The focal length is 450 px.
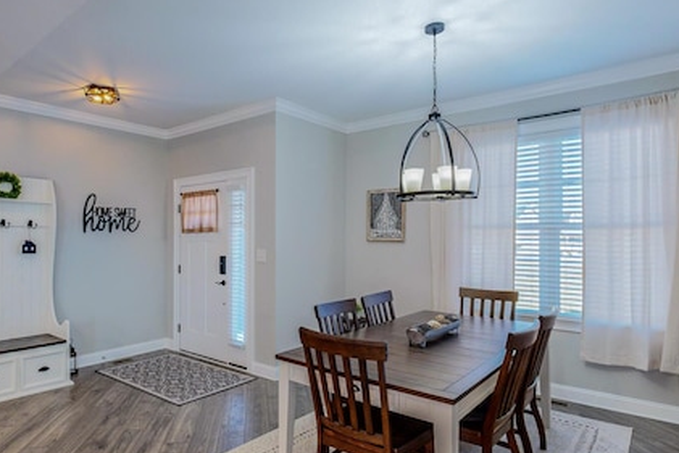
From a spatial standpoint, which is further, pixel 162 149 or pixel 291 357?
pixel 162 149

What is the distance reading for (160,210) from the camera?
518 cm

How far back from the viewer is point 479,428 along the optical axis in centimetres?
217

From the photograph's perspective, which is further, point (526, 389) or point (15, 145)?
point (15, 145)

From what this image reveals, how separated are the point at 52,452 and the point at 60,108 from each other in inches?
126

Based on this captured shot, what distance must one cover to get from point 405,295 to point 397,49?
7.91ft

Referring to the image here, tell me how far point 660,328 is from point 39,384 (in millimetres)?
5008

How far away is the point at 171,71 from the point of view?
11.6ft

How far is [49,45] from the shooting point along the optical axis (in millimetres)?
2985

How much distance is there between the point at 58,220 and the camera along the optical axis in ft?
13.8

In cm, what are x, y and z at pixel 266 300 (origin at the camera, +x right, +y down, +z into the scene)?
(-72, 73, 428)

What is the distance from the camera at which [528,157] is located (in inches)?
169

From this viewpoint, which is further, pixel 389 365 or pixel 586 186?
pixel 586 186

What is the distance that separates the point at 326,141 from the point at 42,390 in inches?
145

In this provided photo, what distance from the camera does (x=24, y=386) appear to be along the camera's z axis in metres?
3.44

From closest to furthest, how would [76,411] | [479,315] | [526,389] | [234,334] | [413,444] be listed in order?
[413,444]
[526,389]
[76,411]
[479,315]
[234,334]

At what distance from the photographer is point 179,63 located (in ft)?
11.1

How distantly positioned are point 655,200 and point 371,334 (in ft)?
7.97

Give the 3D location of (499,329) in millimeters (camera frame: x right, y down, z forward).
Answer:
(1025, 694, 3096)

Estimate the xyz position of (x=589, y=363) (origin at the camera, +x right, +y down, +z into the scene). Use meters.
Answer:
(2.00, 1.14, 3.91)

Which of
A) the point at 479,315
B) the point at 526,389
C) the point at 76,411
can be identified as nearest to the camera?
the point at 526,389

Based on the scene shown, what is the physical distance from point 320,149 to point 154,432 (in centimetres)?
319

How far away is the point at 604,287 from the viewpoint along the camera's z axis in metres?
3.86
